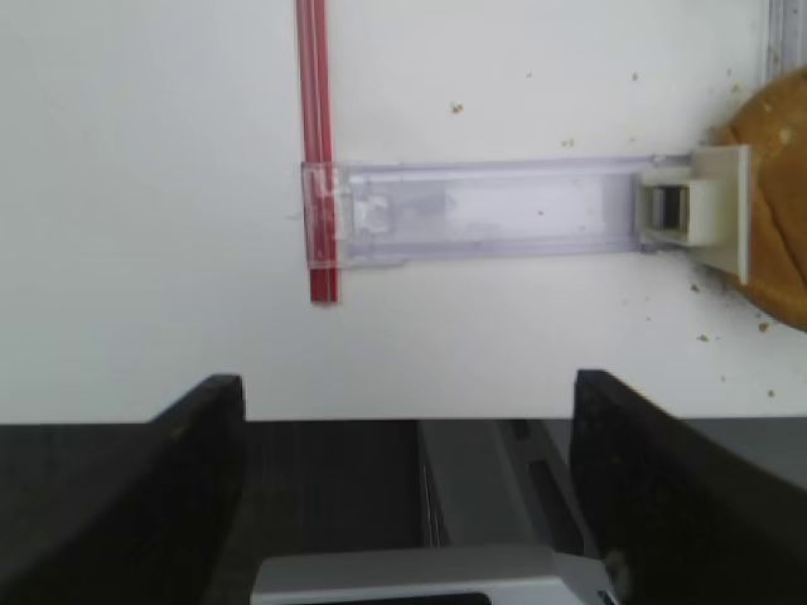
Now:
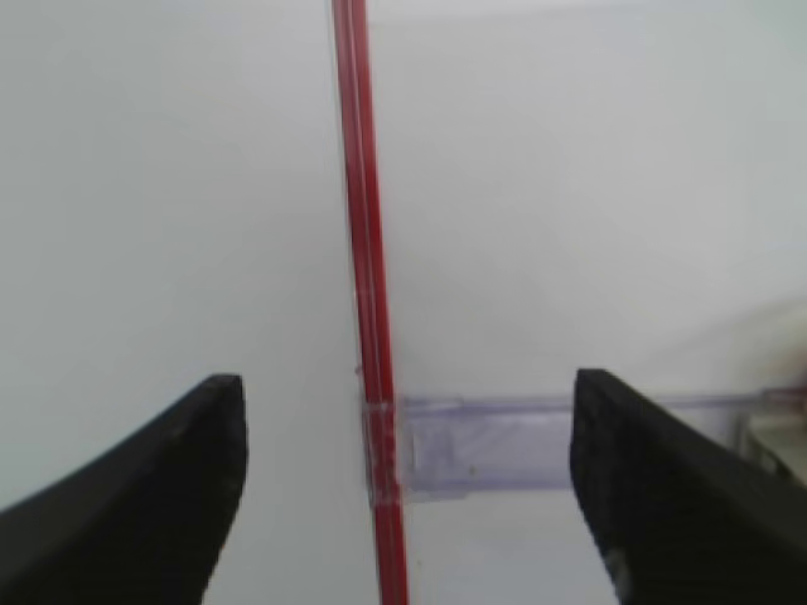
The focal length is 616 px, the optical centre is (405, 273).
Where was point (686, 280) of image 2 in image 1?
out of view
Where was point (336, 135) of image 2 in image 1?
out of view
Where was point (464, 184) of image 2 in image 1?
out of view
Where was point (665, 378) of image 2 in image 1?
out of view
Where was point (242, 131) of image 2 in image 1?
out of view
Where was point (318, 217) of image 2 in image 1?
out of view
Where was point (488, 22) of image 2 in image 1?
out of view
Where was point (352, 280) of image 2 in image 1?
out of view
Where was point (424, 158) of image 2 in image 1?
out of view
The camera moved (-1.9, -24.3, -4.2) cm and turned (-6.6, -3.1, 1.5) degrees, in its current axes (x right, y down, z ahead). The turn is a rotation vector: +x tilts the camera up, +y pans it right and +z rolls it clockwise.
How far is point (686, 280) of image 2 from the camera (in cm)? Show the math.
Match in image 1: out of view, so can't triangulate
Depth by eye: about 21.0 cm
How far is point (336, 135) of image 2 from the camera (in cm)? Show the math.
Match in image 1: out of view, so can't triangulate
Depth by eye: about 20.4 cm
